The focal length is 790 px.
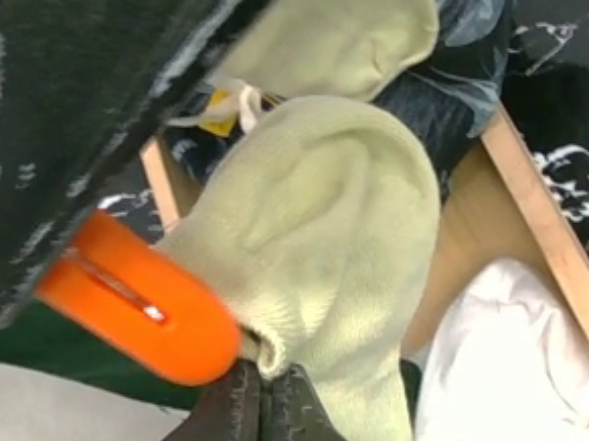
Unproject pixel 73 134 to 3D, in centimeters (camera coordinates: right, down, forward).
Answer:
(-2.4, -0.9, 8.7)

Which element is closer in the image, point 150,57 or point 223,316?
point 150,57

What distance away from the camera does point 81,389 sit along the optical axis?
0.187m

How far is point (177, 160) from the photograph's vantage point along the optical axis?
58.3 cm

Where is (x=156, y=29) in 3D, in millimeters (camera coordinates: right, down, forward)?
(-14, -19, 81)

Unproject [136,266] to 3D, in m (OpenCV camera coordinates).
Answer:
(-0.023, 0.007, 0.112)

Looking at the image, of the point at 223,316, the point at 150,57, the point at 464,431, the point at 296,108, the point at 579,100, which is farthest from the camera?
the point at 579,100

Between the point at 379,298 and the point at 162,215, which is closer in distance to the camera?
the point at 379,298

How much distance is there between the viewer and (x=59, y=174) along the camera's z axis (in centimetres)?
9.0

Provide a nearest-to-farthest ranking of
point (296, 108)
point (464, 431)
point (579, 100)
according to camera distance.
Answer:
point (296, 108) → point (464, 431) → point (579, 100)

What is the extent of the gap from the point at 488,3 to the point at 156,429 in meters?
0.236

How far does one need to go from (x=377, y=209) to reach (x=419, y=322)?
1.162ft

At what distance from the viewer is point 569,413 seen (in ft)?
1.387

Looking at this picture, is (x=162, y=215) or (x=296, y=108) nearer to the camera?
(x=296, y=108)

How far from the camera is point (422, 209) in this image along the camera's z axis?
0.529ft

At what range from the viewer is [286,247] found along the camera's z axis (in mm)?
138

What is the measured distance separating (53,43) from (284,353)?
6.9cm

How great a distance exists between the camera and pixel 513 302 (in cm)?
44.5

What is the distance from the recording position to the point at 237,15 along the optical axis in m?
0.078

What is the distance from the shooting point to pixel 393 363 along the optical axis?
0.547 ft

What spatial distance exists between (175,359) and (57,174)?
39mm

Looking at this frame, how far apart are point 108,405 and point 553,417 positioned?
12.09 inches

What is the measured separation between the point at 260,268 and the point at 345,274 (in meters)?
0.020
